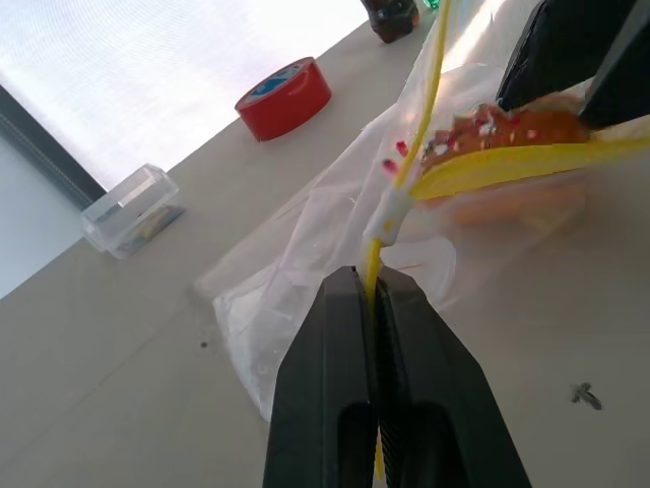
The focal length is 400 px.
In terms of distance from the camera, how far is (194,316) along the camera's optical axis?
281 mm

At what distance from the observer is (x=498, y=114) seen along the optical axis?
6.62 inches

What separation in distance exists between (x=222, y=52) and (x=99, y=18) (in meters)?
0.229

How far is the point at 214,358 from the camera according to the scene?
0.234m

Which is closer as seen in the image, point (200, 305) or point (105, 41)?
point (200, 305)

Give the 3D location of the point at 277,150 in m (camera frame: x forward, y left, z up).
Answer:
(0.471, 0.056, 0.113)

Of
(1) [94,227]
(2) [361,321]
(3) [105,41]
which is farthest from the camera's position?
(3) [105,41]

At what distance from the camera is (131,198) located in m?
0.474

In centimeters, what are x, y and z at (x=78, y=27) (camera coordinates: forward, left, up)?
(71.8, 44.5, 39.7)

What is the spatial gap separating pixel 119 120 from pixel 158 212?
45.4cm

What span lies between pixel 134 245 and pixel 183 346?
0.787 feet

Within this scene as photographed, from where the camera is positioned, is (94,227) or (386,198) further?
(94,227)

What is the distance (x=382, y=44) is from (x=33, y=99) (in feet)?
2.069

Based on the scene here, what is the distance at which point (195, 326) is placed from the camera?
27.1 centimetres

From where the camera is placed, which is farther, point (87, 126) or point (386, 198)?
point (87, 126)

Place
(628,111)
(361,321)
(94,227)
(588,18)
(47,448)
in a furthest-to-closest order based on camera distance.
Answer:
(94,227) → (47,448) → (588,18) → (628,111) → (361,321)

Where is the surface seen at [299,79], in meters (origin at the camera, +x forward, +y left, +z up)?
(0.487, 0.033, 0.203)

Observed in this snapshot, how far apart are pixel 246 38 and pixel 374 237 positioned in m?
0.904

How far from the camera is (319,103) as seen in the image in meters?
0.508

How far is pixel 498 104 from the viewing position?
0.169 meters

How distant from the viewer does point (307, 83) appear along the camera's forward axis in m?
0.495

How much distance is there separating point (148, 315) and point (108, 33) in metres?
0.674

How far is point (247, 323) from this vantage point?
0.746 ft
